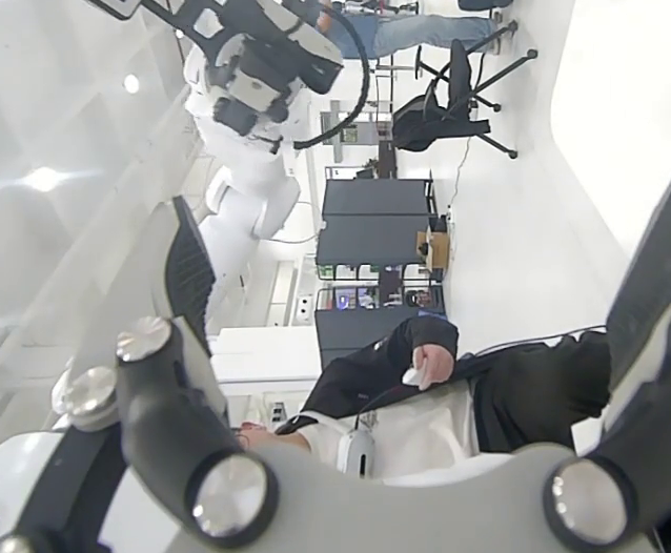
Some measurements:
the spot at (460, 150) depth = 4.20 m.
the spot at (483, 128) z distance from camera = 2.68 m.
camera-to-spot at (354, 273) distance = 5.23 m.
farther target (the spot at (19, 474), the spot at (21, 404)) = The spot at (21, 404).
depth at the spot at (428, 254) = 4.94 m.
d(the spot at (21, 404), the spot at (460, 150)) = 4.48 m.
lens-to-spot at (2, 191) distance = 4.39 m.
point-to-point distance the spot at (19, 474)–the spot at (483, 128) = 2.69 m.
